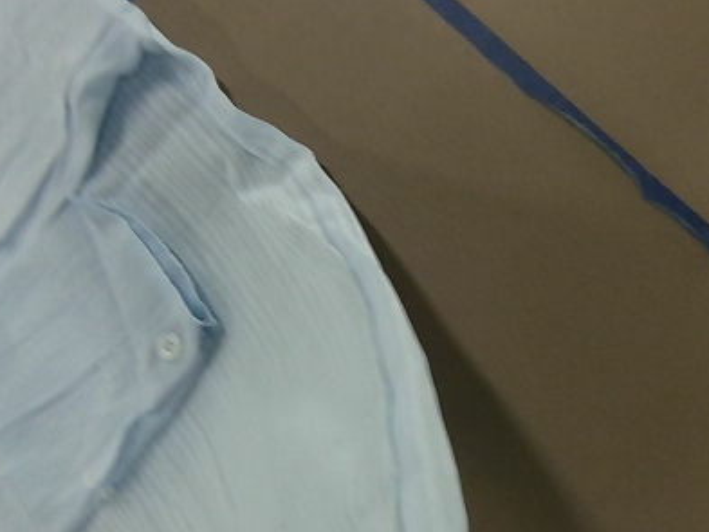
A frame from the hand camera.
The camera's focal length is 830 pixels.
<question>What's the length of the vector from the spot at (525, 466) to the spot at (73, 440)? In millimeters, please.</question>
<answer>221 millimeters</answer>
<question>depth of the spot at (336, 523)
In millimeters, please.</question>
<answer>338 millimeters</answer>
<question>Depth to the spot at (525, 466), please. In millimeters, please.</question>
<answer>326 millimeters</answer>
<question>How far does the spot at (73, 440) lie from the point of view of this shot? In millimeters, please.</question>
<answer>414 millimeters</answer>
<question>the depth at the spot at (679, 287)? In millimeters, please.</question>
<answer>310 millimeters</answer>
